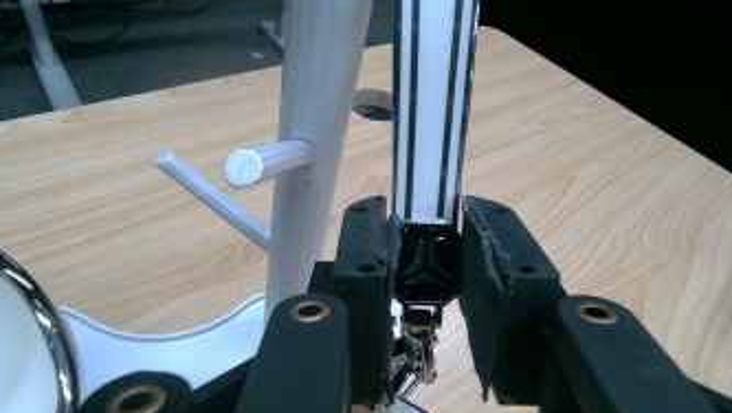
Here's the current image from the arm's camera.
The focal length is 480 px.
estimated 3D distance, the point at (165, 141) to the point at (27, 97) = 124 cm
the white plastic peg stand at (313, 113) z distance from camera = 13 cm
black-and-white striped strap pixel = (438, 80)
